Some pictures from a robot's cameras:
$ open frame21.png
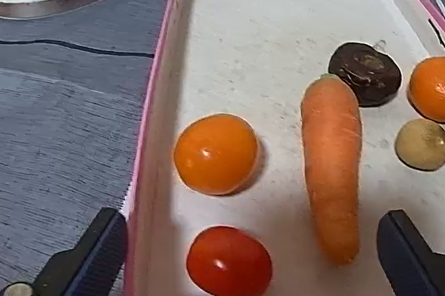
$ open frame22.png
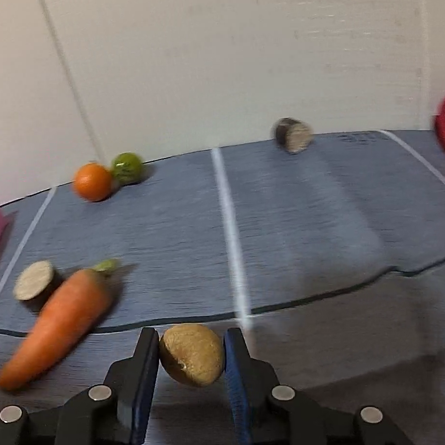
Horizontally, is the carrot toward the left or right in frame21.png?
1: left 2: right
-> 2
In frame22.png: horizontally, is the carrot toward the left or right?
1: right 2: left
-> 2
